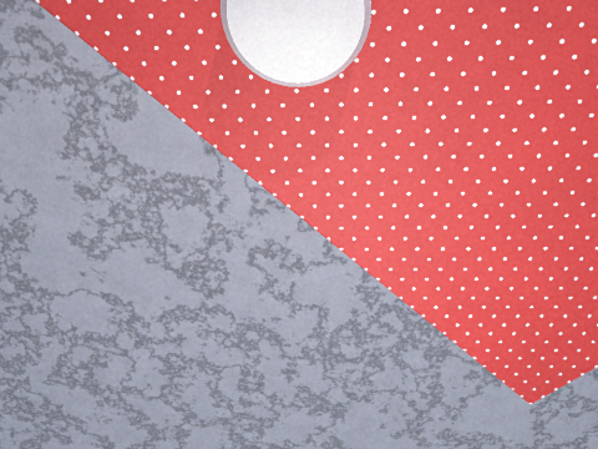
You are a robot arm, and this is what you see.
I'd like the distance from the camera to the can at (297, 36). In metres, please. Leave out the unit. 0.325
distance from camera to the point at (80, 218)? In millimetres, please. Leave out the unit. 1436
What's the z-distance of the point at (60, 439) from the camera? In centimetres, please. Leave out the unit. 191.2
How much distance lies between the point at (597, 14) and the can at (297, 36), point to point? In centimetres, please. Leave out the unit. 18.5
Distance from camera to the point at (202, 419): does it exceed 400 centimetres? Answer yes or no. No.
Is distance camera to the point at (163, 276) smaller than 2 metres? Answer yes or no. Yes.
